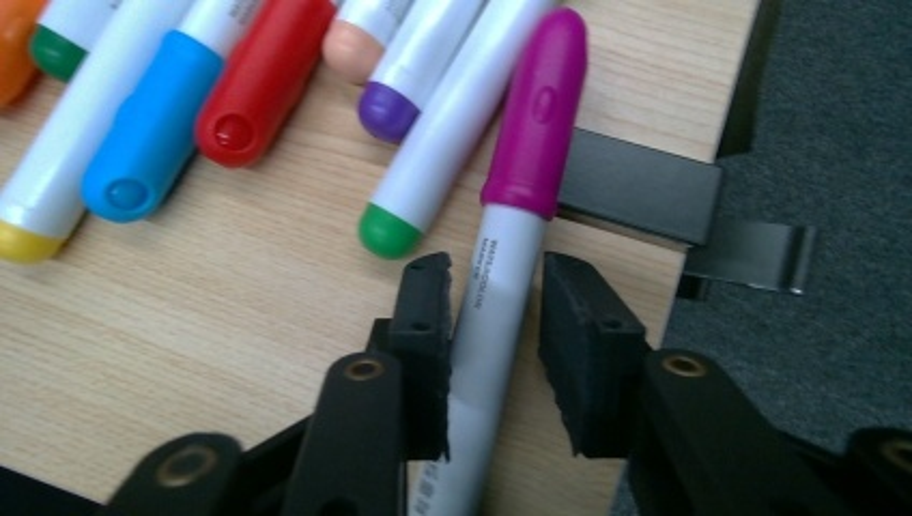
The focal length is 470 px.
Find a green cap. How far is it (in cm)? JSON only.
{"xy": [390, 237], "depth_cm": 10.8}
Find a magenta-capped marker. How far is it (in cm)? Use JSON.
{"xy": [549, 76], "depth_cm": 8.6}
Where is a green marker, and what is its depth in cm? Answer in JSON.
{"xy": [74, 29], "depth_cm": 11.3}
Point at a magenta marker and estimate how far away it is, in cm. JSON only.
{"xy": [521, 188], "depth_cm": 8.5}
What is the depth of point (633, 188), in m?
0.113
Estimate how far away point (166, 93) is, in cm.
10.9
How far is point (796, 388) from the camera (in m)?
0.725
